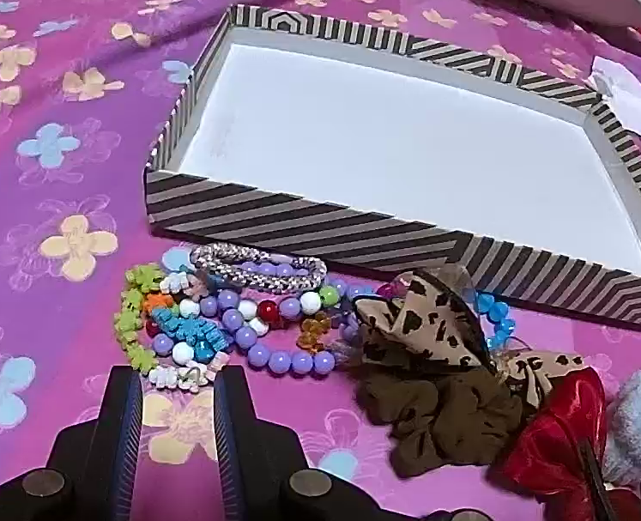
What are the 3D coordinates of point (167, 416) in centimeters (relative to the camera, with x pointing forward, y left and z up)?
(20.0, 5.9, -6.4)

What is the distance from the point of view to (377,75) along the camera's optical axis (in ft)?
1.352

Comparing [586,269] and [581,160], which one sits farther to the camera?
[581,160]

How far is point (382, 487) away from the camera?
0.661 feet

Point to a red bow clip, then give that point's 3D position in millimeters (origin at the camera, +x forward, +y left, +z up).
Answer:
(575, 487), at (191, -114, -93)

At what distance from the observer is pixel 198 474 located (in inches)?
7.41

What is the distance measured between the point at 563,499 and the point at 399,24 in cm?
44.9

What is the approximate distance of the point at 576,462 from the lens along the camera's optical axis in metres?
0.192

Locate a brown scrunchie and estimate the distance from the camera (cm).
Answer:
[429,366], 20.7 cm

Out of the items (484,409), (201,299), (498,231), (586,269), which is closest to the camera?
(484,409)

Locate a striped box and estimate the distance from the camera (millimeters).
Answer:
(403, 246), 248 millimeters

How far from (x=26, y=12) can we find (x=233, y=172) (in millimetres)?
312

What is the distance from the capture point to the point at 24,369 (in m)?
0.196

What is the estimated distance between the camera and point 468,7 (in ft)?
1.907

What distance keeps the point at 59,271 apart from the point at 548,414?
0.764 feet

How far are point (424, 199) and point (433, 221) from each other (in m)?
0.018

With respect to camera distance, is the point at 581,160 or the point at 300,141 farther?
the point at 581,160

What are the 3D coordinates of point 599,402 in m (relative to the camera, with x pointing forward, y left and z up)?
(0.209, -0.130, -0.062)

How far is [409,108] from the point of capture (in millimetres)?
386

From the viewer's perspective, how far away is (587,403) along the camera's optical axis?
0.207 meters
